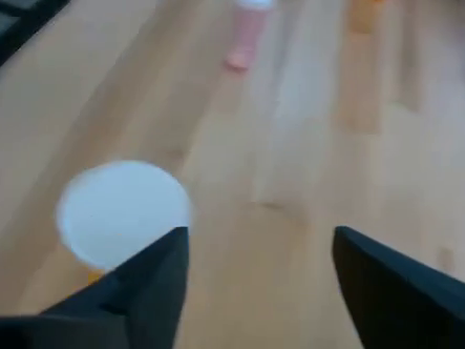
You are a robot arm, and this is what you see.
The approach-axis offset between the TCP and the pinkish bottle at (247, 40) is 23.0 cm.
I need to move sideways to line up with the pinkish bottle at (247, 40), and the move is 0.2 cm to the left.
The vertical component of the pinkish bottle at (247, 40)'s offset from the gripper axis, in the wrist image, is 7.3 cm up.
